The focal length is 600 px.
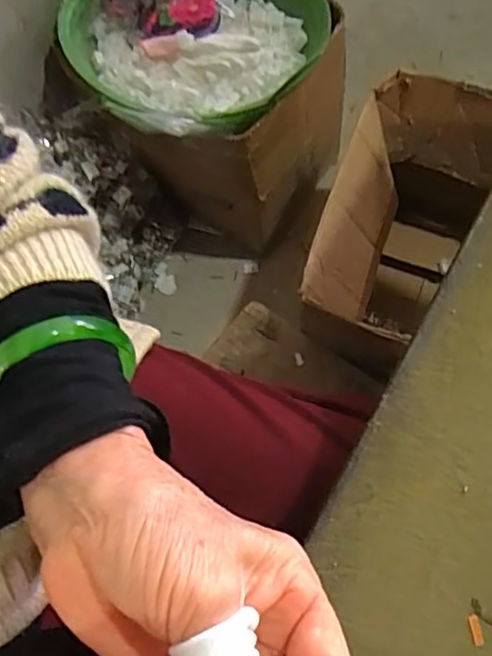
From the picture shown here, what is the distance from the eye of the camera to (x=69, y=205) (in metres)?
0.319

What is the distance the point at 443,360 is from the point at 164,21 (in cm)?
85.4

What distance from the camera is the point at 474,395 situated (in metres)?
0.288

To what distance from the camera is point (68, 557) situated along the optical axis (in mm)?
203

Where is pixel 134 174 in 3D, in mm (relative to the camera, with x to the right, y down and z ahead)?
(-187, -260, 1046)

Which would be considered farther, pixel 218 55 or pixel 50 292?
pixel 218 55

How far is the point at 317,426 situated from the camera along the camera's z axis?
0.346 metres

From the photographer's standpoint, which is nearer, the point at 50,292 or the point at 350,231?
the point at 50,292

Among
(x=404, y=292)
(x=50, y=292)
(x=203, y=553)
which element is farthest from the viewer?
(x=404, y=292)

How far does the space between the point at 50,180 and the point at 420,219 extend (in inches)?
35.33

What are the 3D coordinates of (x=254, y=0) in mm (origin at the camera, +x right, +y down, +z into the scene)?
(17, -536, 1006)

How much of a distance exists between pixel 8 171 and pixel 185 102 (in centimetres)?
63.2

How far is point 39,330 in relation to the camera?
262 mm

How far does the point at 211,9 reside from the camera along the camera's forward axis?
3.059ft

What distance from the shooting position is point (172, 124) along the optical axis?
0.774 m

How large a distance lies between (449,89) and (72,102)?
22.92 inches

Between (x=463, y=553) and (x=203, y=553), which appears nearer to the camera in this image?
(x=203, y=553)

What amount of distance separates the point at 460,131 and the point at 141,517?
0.882 meters

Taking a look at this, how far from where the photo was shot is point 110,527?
198mm

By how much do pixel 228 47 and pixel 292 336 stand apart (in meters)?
0.438

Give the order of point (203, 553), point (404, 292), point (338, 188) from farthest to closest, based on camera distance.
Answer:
point (404, 292)
point (338, 188)
point (203, 553)

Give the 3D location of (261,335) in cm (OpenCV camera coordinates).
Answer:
(2.4, 1.2, 83.2)

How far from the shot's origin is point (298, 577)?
0.211 metres
